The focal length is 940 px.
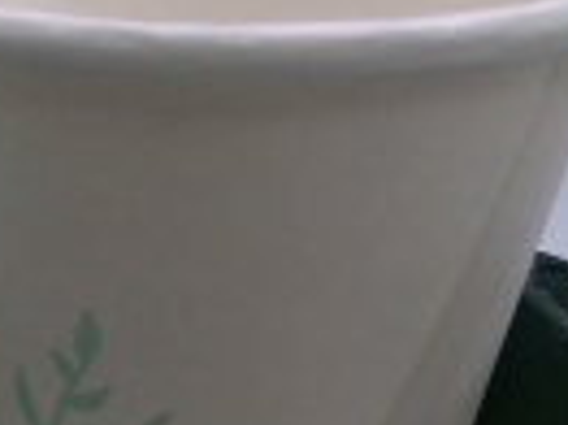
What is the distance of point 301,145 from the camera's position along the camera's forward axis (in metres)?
0.056

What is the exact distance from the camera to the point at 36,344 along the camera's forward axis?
0.062 metres

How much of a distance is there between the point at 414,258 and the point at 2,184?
0.027 m

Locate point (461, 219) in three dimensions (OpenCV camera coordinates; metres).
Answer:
(0.011, 0.001, 0.065)

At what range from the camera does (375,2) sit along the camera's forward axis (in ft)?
0.348

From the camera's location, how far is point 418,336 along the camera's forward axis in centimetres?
6.8

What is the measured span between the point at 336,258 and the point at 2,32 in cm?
2.4

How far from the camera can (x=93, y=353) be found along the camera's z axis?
0.202ft

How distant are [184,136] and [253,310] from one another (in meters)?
0.013

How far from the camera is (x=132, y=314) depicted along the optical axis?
6.0 cm

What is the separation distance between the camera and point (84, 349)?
61 mm

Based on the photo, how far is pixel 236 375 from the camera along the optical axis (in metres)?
0.063

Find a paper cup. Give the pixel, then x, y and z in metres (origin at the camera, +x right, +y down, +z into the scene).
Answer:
[214,314], at (-0.005, 0.006, 0.060)

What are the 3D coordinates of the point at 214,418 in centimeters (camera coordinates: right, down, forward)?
(-0.5, 1.4, 6.4)
